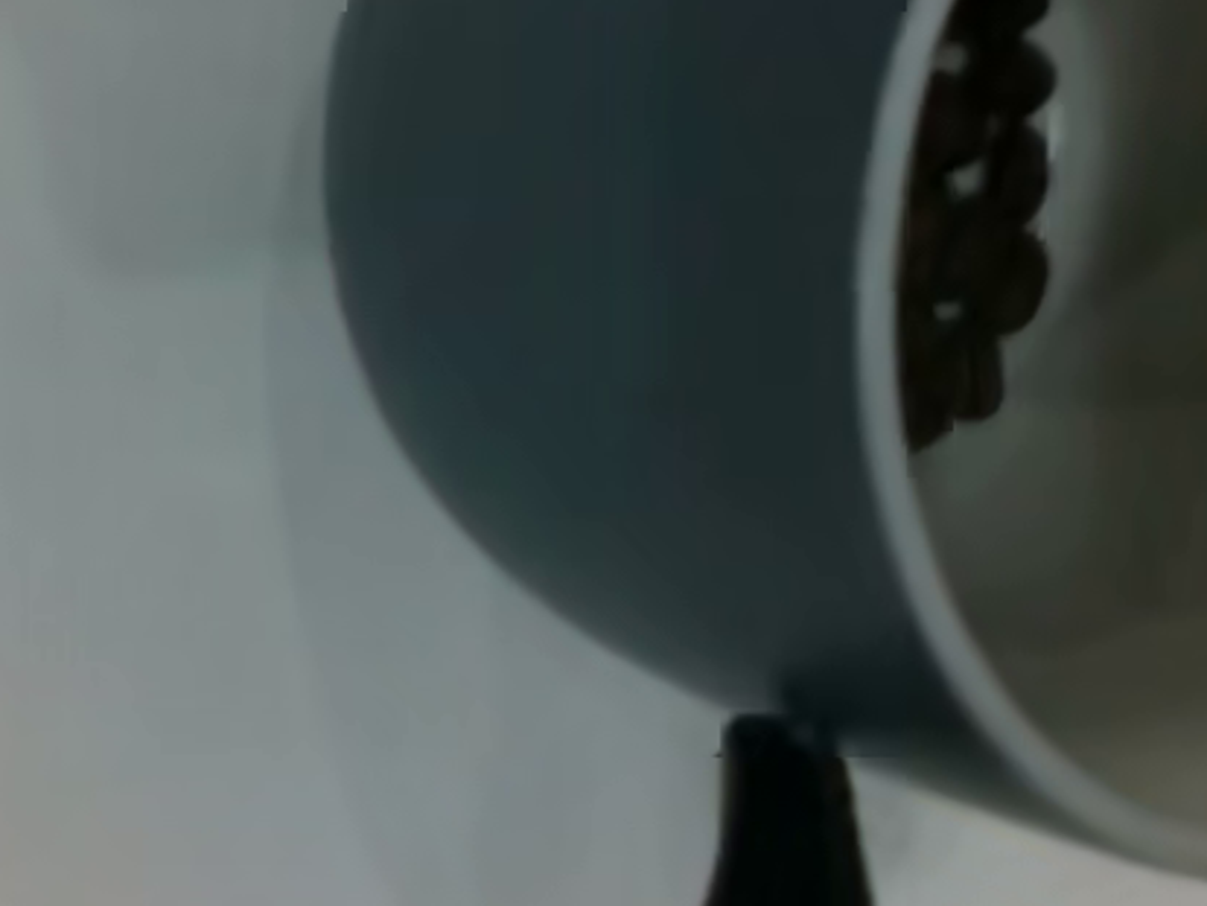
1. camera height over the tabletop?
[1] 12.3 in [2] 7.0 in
2
